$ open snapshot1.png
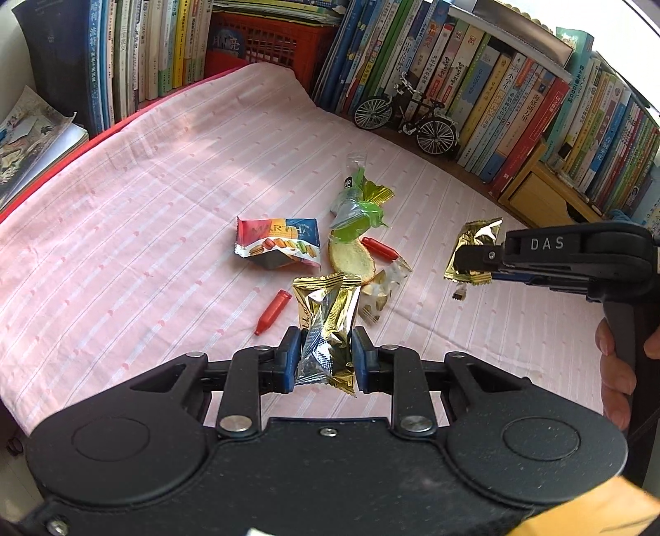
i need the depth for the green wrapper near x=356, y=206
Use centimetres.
roughly 27.1 cm

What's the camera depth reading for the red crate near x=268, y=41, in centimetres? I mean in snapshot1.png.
roughly 41.4 cm

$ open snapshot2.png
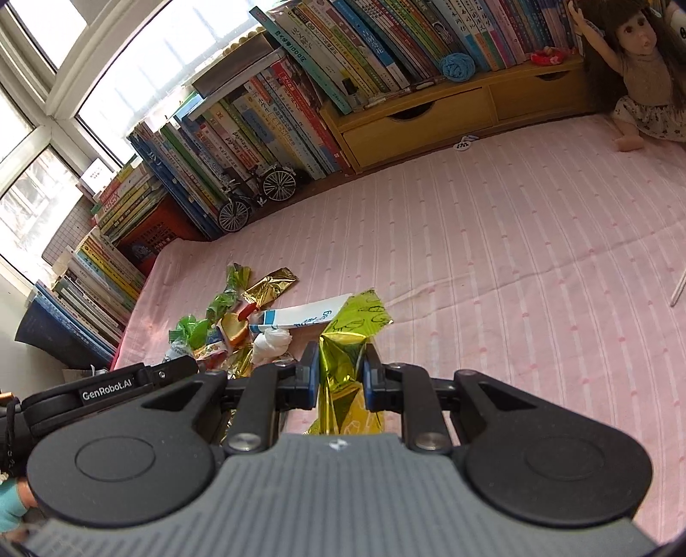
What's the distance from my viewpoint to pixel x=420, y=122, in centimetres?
roughly 44.3 cm

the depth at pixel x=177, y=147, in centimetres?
roughly 52.0 cm

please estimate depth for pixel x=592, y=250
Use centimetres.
roughly 24.6 cm

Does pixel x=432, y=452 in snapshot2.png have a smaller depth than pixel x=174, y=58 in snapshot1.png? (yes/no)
yes

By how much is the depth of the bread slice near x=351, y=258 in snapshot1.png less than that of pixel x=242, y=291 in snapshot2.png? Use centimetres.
18.4 cm

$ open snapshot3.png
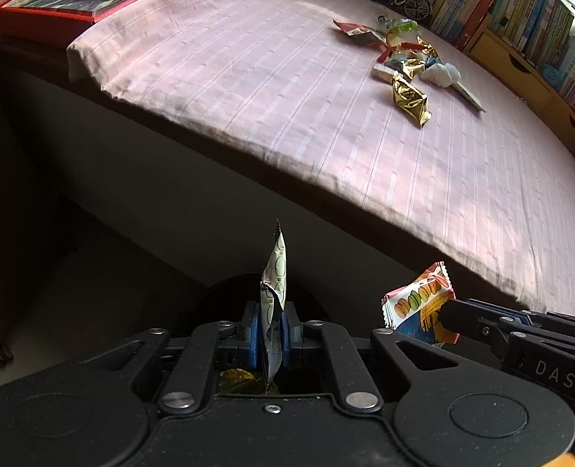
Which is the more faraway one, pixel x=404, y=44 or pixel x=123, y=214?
pixel x=123, y=214

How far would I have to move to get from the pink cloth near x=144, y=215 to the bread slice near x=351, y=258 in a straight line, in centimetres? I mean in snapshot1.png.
roughly 21.5 cm

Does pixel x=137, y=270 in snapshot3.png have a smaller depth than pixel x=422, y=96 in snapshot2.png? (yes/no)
no

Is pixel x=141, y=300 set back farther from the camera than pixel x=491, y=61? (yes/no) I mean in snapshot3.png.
yes

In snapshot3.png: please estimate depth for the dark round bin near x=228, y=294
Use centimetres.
roughly 48.6 cm

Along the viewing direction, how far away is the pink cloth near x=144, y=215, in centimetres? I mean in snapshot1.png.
roughly 27.5 cm

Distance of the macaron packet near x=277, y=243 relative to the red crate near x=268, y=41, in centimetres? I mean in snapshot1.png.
roughly 38.5 cm

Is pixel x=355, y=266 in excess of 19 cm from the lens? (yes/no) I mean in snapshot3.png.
yes

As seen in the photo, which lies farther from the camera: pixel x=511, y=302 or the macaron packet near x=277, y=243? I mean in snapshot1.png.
pixel x=511, y=302

